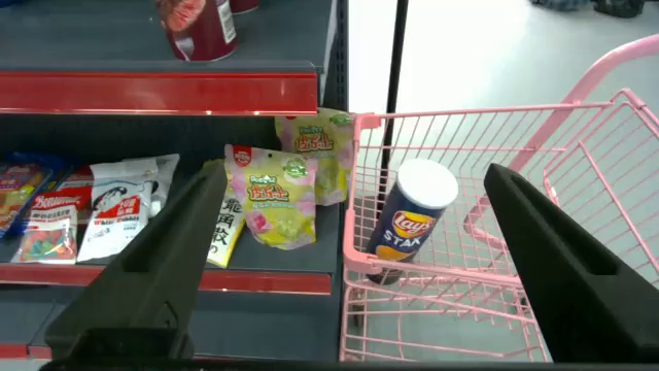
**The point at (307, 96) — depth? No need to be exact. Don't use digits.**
thirty-three centimetres

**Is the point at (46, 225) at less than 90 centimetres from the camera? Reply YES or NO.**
YES

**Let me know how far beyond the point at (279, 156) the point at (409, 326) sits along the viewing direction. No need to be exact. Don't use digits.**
forty-nine centimetres

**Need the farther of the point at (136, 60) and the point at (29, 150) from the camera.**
the point at (29, 150)

